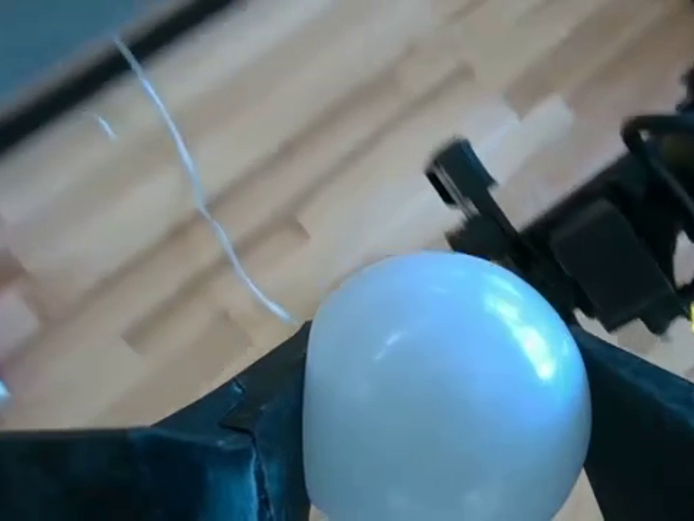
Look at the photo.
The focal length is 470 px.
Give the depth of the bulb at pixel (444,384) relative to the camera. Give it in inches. approximately 3.1 in
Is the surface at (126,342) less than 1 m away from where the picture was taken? yes
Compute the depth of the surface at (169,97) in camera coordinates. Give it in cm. approximately 46.3 cm
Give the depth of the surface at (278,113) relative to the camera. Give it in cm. approximately 46.9 cm
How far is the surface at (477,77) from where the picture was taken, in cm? approximately 49.4 cm
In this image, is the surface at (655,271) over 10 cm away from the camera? yes
